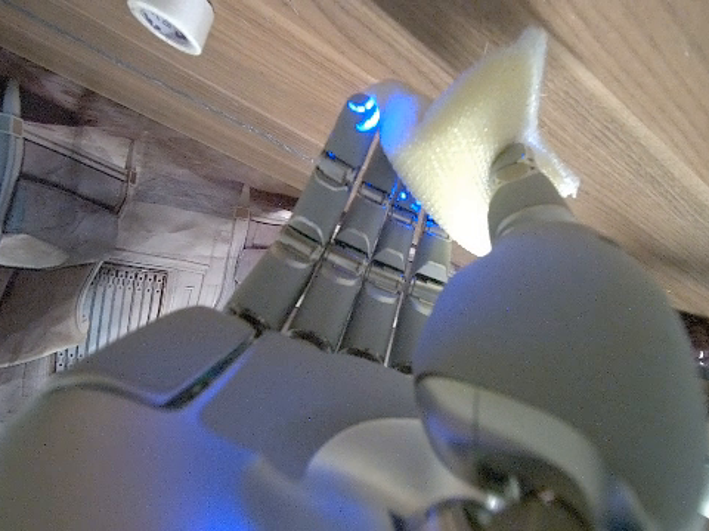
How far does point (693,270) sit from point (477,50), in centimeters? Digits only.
31.4
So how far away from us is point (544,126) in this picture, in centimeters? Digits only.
19.2
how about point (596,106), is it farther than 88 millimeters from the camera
Yep
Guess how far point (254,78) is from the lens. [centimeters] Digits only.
30.1
